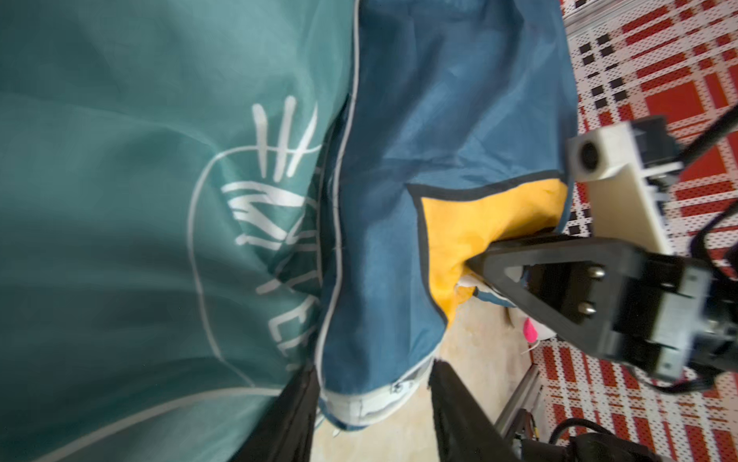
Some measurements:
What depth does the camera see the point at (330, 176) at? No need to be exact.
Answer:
12 cm or so.
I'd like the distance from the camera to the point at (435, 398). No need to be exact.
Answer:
Around 8 cm.
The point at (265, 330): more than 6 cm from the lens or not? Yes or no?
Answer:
Yes.
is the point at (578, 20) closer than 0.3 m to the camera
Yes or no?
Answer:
No.
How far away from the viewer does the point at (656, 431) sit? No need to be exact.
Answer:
It's 51 cm away.
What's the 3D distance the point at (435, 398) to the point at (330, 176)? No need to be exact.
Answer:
Around 9 cm.
